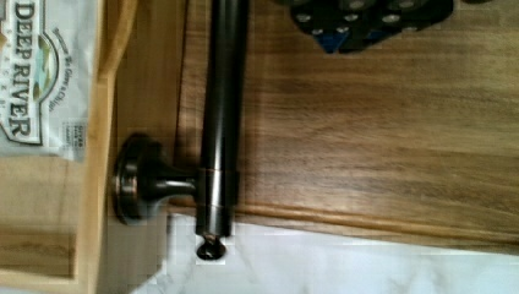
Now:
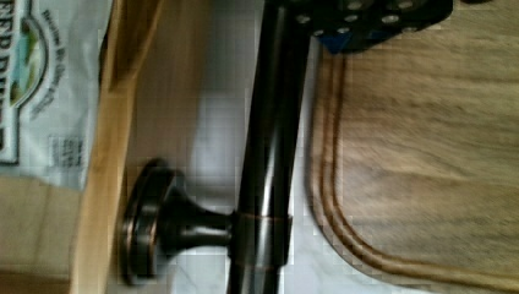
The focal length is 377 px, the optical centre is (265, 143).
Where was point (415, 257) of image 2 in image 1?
hidden
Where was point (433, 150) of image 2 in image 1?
hidden
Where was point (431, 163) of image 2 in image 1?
hidden
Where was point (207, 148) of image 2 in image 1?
hidden
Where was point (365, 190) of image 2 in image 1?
hidden
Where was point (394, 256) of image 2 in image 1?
hidden
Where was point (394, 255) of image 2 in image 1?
hidden
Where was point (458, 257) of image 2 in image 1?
hidden
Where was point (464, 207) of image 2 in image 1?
hidden
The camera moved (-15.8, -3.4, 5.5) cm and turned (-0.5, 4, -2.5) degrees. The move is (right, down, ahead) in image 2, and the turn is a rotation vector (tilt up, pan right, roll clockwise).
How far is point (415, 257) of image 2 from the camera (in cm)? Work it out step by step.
In image 1: hidden, so can't triangulate
Depth by eye ≈ 21.8 cm
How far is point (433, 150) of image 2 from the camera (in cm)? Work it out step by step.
In image 1: hidden, so can't triangulate
Depth by eye ≈ 22.1 cm
